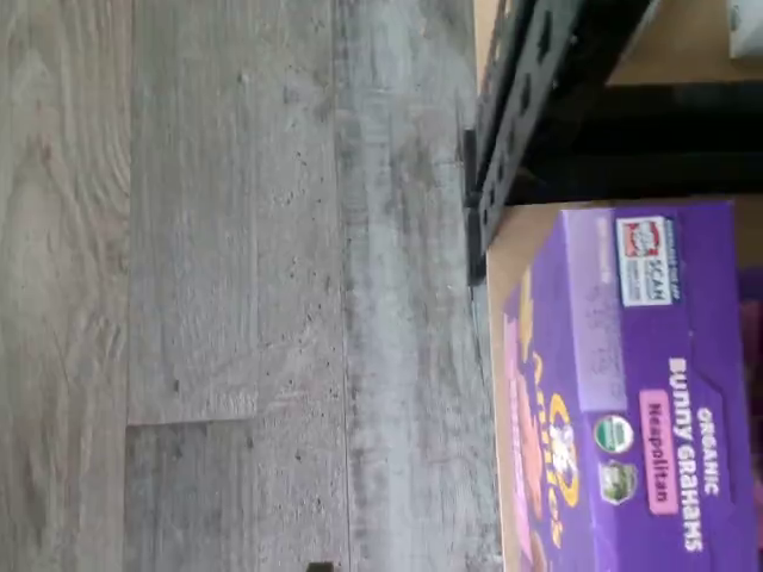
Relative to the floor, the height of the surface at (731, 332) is 276mm.
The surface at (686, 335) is 277mm above the floor.
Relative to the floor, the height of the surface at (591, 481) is 272mm.
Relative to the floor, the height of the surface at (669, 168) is 131mm.
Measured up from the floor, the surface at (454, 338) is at 0mm.
